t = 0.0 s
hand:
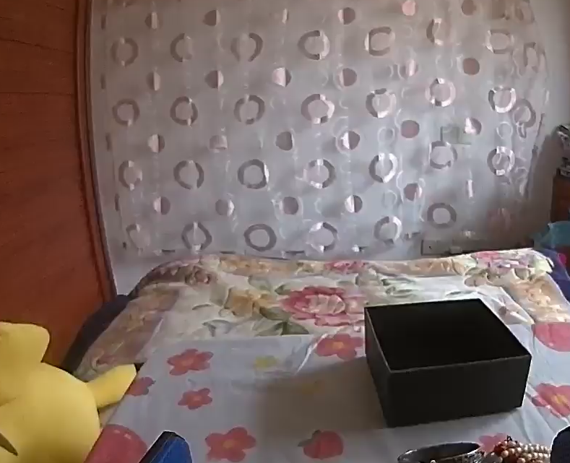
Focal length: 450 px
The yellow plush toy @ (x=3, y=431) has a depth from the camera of 0.49 metres.
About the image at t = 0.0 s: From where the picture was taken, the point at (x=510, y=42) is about 1.95 metres away.
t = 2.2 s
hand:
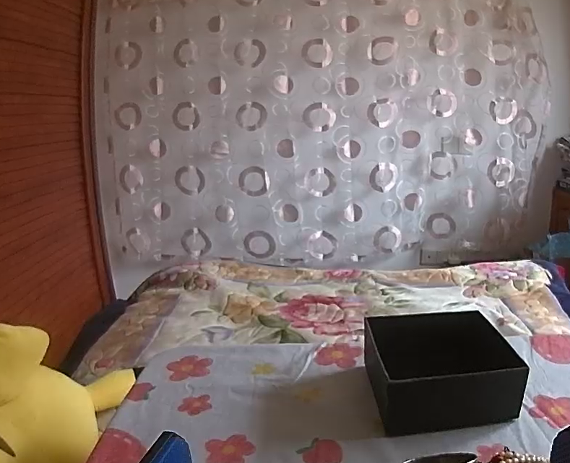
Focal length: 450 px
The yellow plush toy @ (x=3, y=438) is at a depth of 0.49 metres.
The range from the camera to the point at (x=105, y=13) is 2.03 metres.
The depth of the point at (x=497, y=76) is 2.00 metres.
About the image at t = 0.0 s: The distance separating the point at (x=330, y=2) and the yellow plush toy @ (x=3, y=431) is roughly 2.12 metres.
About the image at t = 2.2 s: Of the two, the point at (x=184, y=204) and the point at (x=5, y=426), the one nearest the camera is the point at (x=5, y=426).
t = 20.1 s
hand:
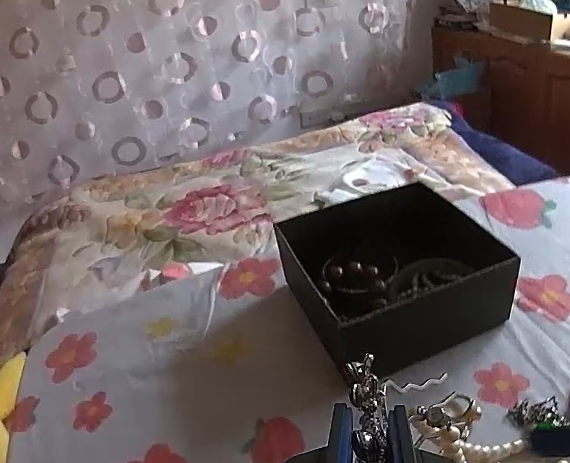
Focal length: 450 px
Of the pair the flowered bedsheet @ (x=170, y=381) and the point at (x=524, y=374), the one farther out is the flowered bedsheet @ (x=170, y=381).
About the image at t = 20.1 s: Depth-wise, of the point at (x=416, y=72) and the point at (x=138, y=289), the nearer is the point at (x=138, y=289).
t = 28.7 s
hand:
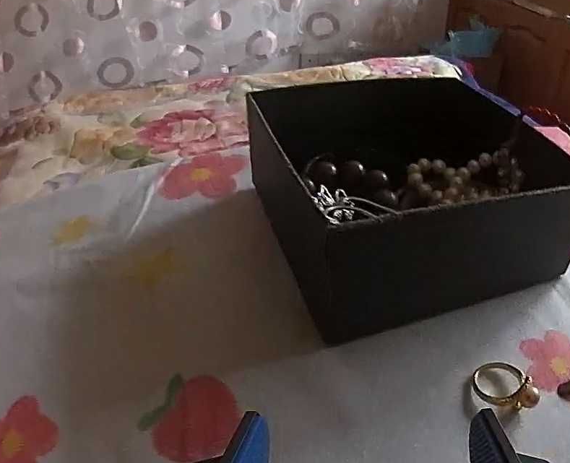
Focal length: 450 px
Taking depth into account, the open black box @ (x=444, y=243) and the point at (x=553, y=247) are 0.06 metres apart.
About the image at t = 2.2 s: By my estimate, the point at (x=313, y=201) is 2.22 metres from the camera.
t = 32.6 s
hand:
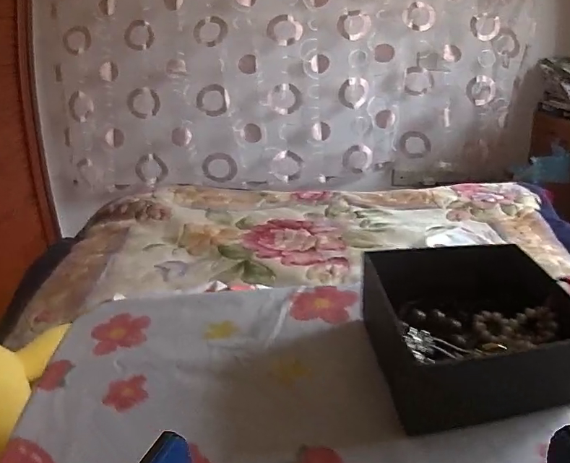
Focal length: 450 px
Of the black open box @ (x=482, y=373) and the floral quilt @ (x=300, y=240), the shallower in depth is the black open box.
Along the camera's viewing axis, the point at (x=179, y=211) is 1.23 metres out.
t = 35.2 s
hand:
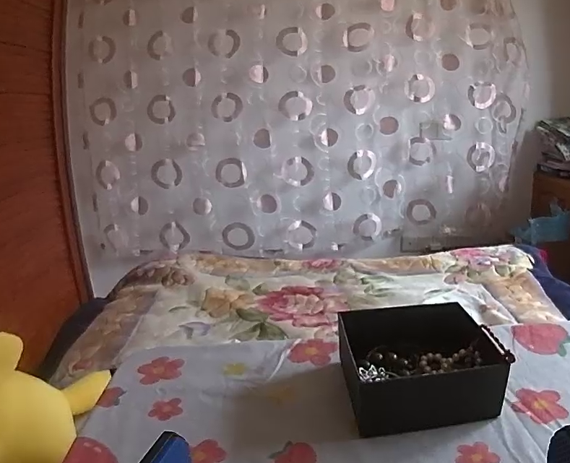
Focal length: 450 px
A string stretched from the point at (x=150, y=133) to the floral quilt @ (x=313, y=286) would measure 1.27 metres.
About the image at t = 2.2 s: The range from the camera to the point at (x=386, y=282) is 1.44 metres.
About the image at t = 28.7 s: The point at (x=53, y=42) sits 1.61 metres from the camera.
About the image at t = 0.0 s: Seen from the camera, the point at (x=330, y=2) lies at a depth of 1.98 metres.
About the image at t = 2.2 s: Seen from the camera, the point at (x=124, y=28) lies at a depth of 2.05 metres.
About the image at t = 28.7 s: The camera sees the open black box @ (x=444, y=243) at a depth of 0.15 metres.
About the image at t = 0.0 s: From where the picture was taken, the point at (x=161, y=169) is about 2.21 metres away.
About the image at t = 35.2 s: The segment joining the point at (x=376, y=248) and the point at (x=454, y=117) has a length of 0.80 metres.
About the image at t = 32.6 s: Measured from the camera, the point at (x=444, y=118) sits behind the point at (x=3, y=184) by 1.09 metres.
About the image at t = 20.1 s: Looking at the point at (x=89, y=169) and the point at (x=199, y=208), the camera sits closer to the point at (x=199, y=208).
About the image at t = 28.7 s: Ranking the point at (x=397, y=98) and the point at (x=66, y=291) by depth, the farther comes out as the point at (x=397, y=98).
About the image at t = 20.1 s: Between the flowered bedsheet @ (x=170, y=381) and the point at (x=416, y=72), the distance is 2.22 metres.
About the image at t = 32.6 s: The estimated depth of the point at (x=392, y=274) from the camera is 0.32 metres.
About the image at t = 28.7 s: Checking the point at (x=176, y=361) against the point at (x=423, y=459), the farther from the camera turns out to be the point at (x=176, y=361).
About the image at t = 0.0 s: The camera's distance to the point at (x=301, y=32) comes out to 2.03 metres.
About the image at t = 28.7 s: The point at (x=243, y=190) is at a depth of 0.26 metres.
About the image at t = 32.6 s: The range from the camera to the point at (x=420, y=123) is 2.03 metres.
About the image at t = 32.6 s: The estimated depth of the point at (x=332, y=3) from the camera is 1.82 metres.
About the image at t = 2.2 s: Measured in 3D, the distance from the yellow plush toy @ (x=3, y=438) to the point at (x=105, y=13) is 2.19 metres.
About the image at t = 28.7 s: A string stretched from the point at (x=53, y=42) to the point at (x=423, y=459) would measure 2.05 metres.
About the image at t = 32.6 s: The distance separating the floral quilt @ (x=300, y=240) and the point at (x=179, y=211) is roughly 0.36 metres.
